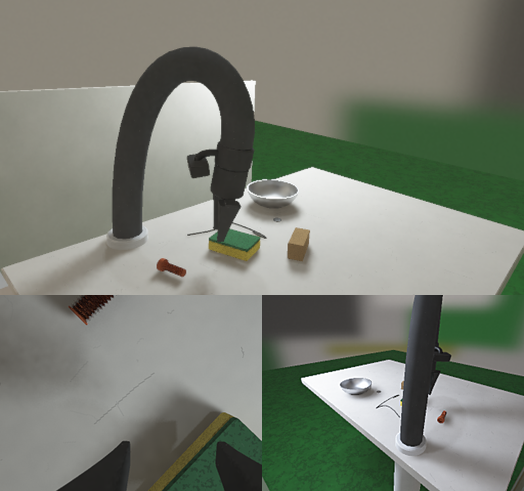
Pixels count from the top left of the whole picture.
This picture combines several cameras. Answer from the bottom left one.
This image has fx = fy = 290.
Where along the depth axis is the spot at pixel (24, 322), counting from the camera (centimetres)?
The spot at pixel (24, 322) sits about 20.4 centimetres away.

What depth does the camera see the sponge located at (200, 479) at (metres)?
About 0.180 metres.

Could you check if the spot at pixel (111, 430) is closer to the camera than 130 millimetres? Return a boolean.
false

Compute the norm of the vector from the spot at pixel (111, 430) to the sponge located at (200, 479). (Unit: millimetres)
Around 70 millimetres.

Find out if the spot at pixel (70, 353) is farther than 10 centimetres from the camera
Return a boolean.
true

